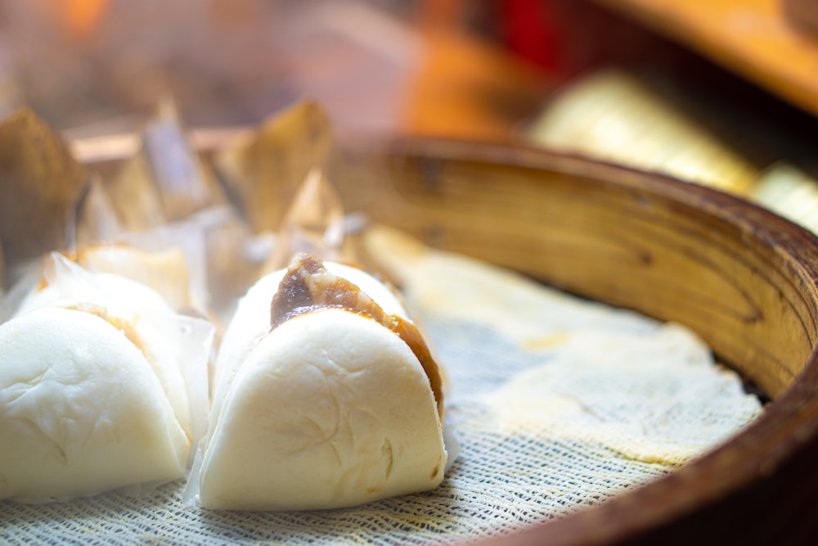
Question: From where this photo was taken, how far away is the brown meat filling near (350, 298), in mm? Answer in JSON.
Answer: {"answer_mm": 392}

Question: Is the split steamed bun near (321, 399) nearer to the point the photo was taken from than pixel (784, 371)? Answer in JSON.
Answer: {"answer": true}

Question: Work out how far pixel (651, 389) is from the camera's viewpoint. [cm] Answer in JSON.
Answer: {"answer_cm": 45.3}

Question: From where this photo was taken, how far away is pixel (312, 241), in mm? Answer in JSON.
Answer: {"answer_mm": 470}

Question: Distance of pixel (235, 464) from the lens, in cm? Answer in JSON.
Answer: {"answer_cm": 37.2}

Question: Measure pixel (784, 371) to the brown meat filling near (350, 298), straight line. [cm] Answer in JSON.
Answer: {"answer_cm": 15.6}

